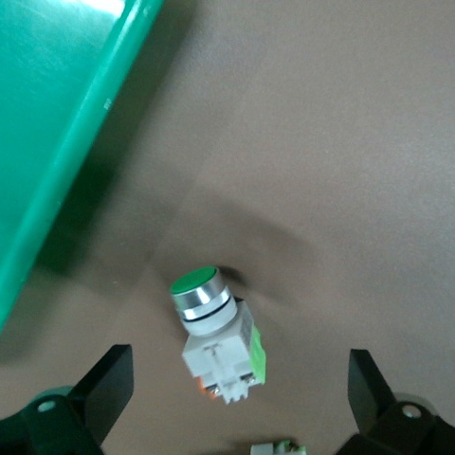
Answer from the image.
- Operator check: the green tray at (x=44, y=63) left or right of TCP?
- Left.
- Estimate how much forward motion is left before the fingertips draw even with the green tray. (Unit: centimetres)
- 1.2 cm.
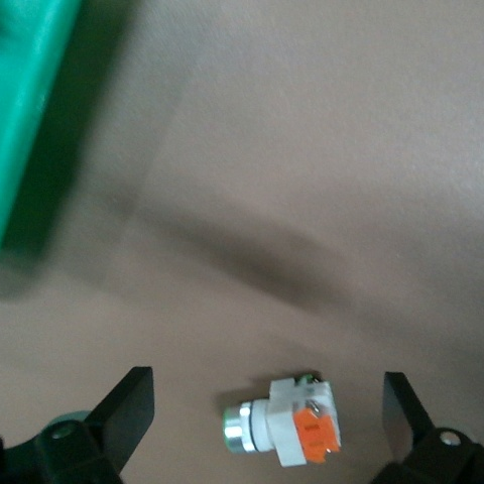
- Operator check: the green tray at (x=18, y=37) left or right of TCP?
- Left.
- Estimate how much forward motion is left before the fingertips draw even with the green tray. (Unit: centimetres)
- 2.4 cm.
